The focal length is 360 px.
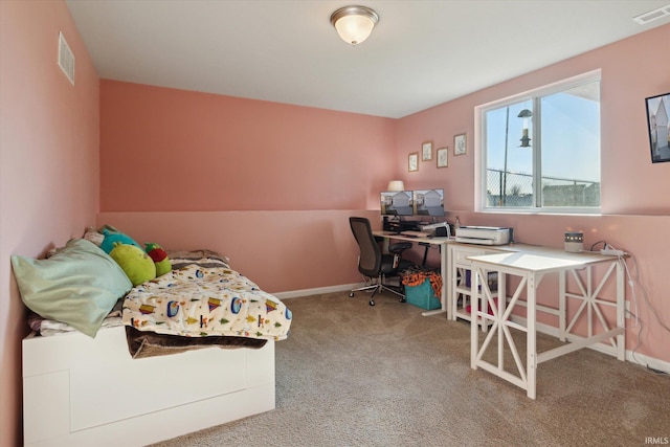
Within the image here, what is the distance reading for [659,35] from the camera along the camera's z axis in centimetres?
253

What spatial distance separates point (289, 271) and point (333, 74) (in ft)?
7.63

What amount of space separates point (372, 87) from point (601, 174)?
2284mm

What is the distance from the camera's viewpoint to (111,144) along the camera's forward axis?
3.68m

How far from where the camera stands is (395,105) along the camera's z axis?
15.0 ft

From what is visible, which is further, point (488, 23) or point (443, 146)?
point (443, 146)

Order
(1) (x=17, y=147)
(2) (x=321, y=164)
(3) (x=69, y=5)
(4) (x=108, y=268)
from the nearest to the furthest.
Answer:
(1) (x=17, y=147) → (4) (x=108, y=268) → (3) (x=69, y=5) → (2) (x=321, y=164)

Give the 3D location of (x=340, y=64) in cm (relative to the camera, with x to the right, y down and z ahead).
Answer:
(5, -145, 325)

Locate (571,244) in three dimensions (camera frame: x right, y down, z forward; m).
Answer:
(1.83, 0.16, 2.77)

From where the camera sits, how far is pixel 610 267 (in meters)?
2.66

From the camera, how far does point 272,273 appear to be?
4340 mm

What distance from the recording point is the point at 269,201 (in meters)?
4.46

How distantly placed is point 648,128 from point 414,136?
106 inches

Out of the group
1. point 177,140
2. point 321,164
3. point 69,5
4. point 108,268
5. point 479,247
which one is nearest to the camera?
point 108,268

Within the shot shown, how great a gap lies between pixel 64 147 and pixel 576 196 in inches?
157

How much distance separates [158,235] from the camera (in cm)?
376

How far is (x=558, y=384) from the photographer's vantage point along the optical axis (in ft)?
7.41

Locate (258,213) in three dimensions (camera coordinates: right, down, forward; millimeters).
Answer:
(-915, -124, 4254)

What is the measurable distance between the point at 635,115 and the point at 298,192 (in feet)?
11.1

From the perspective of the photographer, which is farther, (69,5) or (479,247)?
(479,247)

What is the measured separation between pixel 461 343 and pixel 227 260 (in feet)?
7.69

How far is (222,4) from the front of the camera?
2.29 meters

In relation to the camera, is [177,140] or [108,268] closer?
[108,268]
